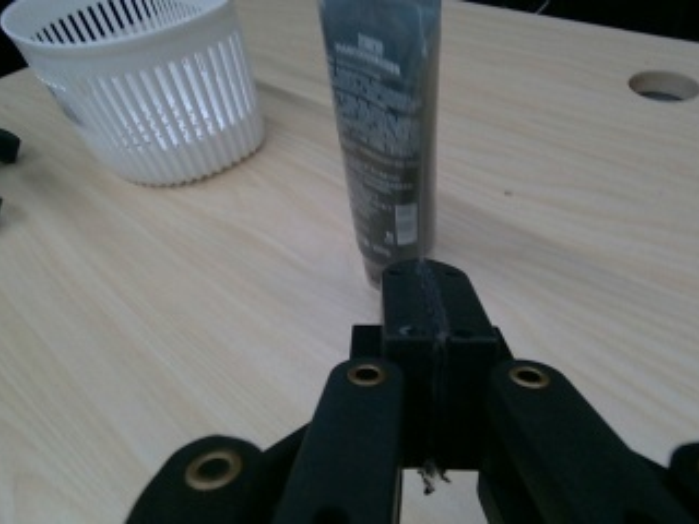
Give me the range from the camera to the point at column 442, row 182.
Around 301 mm.
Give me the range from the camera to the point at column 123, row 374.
Around 235 mm.
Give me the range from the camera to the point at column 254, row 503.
Around 53 mm.
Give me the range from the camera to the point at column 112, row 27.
Around 378 mm.
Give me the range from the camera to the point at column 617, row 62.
Around 377 mm.
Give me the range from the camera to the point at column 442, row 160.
Around 317 mm.
